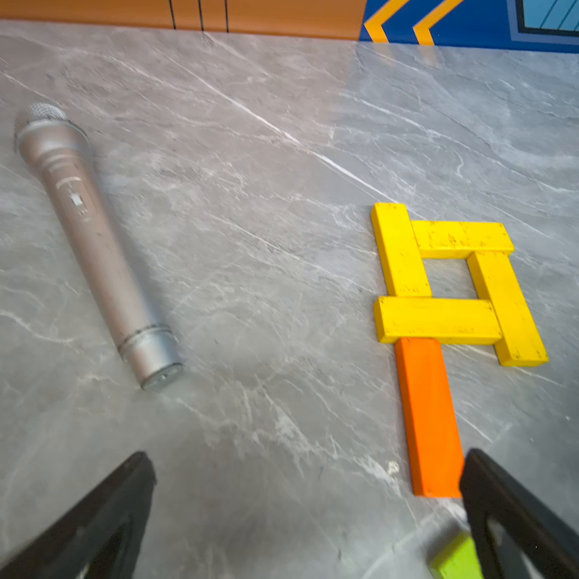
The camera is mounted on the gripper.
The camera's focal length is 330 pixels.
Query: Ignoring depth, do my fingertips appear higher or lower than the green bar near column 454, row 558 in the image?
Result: Higher.
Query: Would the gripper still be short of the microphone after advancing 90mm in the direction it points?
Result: Yes.
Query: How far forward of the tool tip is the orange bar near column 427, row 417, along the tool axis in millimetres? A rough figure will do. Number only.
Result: 84
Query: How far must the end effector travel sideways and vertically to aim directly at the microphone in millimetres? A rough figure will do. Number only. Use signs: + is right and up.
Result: (-142, +15)
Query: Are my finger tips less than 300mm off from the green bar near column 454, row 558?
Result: Yes.
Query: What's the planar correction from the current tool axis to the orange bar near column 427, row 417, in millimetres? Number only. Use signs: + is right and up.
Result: (+73, -74)
